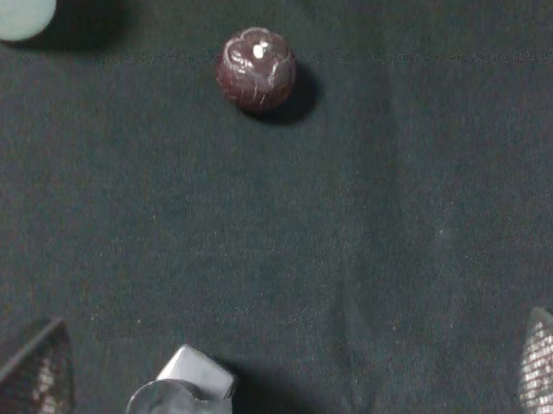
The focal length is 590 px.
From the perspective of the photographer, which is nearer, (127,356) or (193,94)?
(127,356)

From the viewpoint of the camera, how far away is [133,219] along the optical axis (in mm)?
426

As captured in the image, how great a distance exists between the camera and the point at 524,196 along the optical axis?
0.442 meters

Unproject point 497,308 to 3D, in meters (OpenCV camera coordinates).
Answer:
(0.154, 0.071, 0.416)

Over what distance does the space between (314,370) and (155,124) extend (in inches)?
8.44

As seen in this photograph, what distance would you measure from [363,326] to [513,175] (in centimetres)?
16.3

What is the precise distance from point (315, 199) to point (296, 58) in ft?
0.389

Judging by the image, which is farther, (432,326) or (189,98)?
(189,98)

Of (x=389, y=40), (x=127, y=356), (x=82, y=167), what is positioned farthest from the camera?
(x=389, y=40)

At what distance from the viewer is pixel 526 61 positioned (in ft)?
1.566

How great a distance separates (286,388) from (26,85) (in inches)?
11.64

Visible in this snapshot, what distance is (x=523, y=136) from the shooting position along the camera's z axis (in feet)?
1.499

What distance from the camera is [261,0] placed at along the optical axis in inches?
19.14

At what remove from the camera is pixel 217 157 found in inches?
17.43

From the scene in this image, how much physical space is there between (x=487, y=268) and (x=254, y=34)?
9.26 inches

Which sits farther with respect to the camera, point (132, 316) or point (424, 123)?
point (424, 123)

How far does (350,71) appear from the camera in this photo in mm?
469

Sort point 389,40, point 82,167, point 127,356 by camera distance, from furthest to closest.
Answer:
point 389,40
point 82,167
point 127,356

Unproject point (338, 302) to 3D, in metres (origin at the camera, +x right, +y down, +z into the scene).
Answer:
(0.043, 0.067, 0.413)

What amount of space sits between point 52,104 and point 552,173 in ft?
1.247

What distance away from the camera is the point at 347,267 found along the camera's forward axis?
421mm

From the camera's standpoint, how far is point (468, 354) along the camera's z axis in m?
0.407

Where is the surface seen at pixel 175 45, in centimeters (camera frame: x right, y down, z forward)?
(-8.0, -12.8, 47.1)
